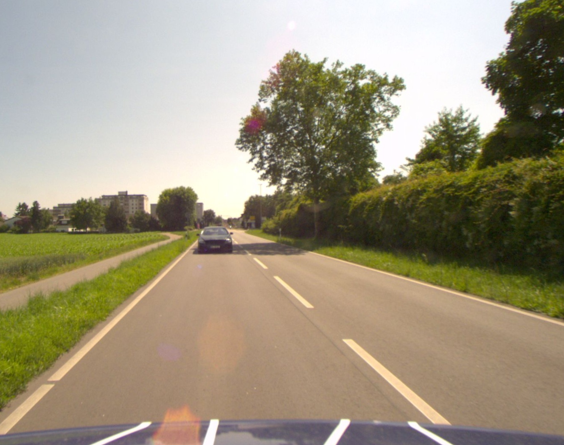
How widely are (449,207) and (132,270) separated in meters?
10.4

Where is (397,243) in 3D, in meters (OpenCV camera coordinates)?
(4.67, 0.88, 17.50)

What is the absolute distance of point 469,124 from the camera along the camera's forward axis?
26055 mm

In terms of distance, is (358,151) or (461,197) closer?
(461,197)

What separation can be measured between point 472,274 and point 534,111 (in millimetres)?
9886

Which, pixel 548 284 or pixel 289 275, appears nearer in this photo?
pixel 548 284

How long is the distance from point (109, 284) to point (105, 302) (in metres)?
2.74

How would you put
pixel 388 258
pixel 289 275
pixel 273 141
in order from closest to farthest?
pixel 289 275 → pixel 388 258 → pixel 273 141

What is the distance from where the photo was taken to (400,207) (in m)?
16.7

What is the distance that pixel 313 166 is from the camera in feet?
93.8

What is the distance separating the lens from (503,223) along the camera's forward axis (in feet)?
37.3

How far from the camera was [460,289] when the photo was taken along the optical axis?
374 inches

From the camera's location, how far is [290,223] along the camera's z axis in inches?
1603

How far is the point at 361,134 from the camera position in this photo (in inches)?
1054

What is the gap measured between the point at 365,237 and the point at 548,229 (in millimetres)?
11195

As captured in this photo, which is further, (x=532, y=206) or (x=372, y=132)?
(x=372, y=132)

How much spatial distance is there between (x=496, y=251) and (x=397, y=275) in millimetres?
2549

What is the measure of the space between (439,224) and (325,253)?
6.60m

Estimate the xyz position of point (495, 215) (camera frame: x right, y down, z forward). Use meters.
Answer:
(5.47, -0.17, 11.44)

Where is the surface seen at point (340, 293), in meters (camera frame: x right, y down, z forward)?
(1.25, 1.65, 9.31)

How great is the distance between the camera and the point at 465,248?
13048mm

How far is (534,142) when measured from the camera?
1300cm

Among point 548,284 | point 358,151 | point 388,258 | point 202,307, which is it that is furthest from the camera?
point 358,151
